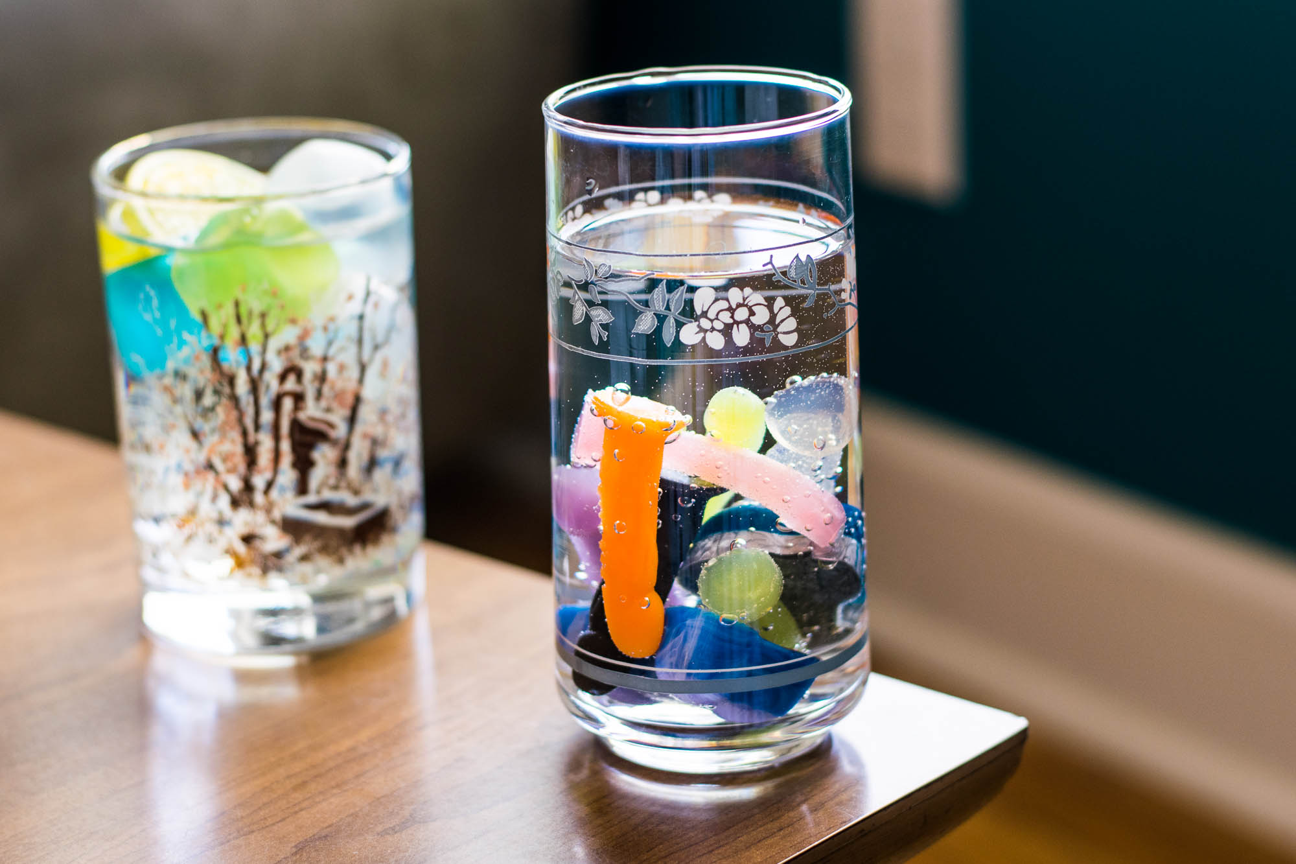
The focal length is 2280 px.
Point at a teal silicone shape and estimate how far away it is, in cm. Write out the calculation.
Location: (148, 315)
Endpoints: (136, 264), (158, 370)
Span in pixels = sqrt((158 - 136)^2 + (370 - 264)^2) = 108 px
True span: about 2.5 cm
Depth = focal length * true span / span in pixels = 2280 * 2.5 / 108 = 52.8 cm
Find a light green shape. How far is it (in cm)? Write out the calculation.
Location: (255, 268)
Endpoints: (173, 282), (333, 253)
Span in pixels = sqrt((333 - 173)^2 + (282 - 253)^2) = 163 px
True span: about 3.6 cm
Depth = focal length * true span / span in pixels = 2280 * 3.6 / 163 = 50.4 cm
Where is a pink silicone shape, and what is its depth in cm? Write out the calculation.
Location: (735, 476)
Endpoints: (577, 422), (844, 515)
Span in pixels = sqrt((844 - 577)^2 + (515 - 422)^2) = 283 px
True span: about 5.6 cm
Depth = focal length * true span / span in pixels = 2280 * 5.6 / 283 = 45.1 cm
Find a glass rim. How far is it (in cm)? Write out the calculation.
Location: (250, 133)
Endpoints: (92, 166), (408, 146)
Span in pixels = sqrt((408 - 92)^2 + (166 - 146)^2) = 317 px
True span: about 7.6 cm
Depth = focal length * true span / span in pixels = 2280 * 7.6 / 317 = 54.7 cm
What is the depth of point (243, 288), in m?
0.51
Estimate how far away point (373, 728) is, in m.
0.51
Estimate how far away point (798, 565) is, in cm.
45.7
